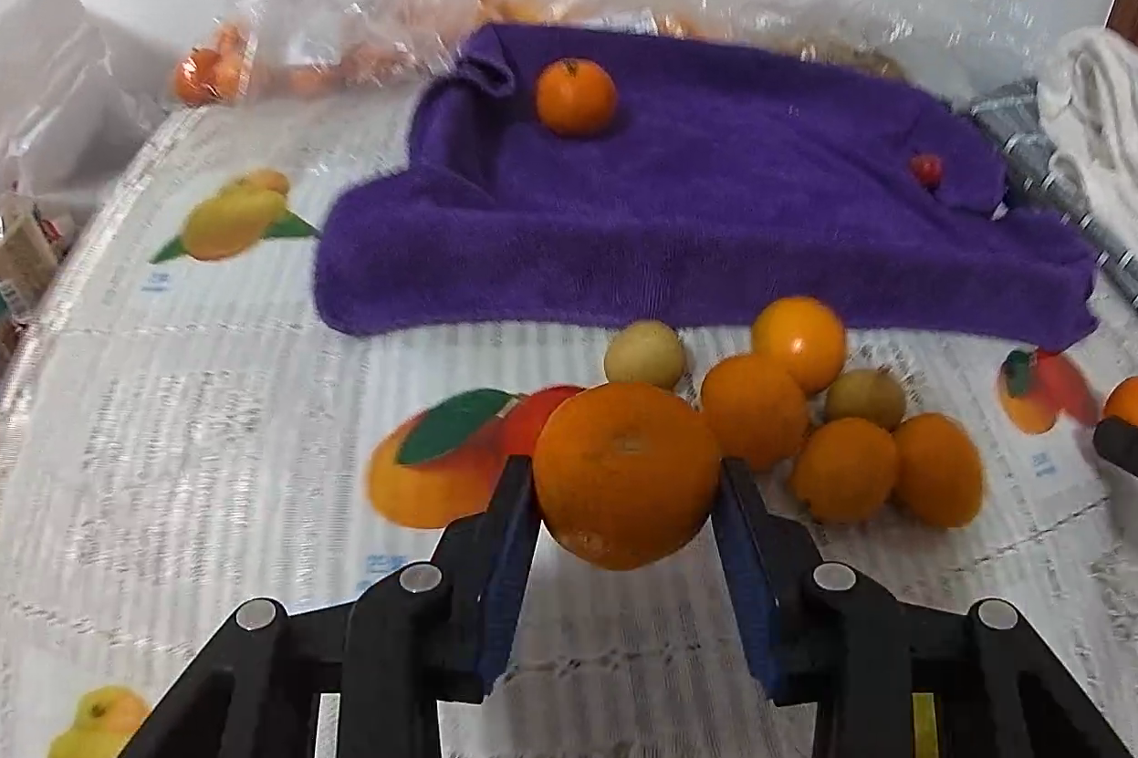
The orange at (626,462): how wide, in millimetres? About 36 mm
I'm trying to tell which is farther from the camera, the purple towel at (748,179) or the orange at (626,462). The purple towel
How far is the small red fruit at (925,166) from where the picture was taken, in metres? About 0.291 m
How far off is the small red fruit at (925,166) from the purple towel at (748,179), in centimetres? About 12.0 cm
